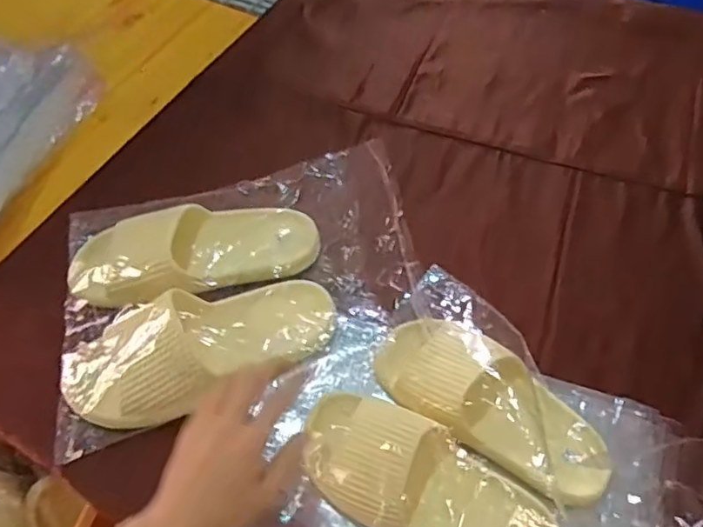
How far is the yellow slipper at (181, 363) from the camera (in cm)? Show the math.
Opposite edges: (68, 405), (322, 287)
Physical size across the line of sight ≈ 26.9 cm
Apparent size = sqrt((322 - 68)^2 + (405 - 287)^2) = 280 px
Focal length ≈ 590 px
Depth = focal length * physical size / apparent size = 590 * 26.9 / 280 = 56.7 cm
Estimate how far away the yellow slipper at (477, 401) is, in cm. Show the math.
Opposite edges: (387, 336), (610, 477)
Physical size across the line of sight ≈ 24.5 cm
Apparent size = sqrt((610 - 387)^2 + (477 - 336)^2) = 264 px
Depth = focal length * physical size / apparent size = 590 * 24.5 / 264 = 54.8 cm
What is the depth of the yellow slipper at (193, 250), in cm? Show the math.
Opposite edges: (68, 271), (317, 226)
Physical size across the line of sight ≈ 26.9 cm
Apparent size = sqrt((317 - 68)^2 + (271 - 226)^2) = 253 px
Depth = focal length * physical size / apparent size = 590 * 26.9 / 253 = 62.7 cm
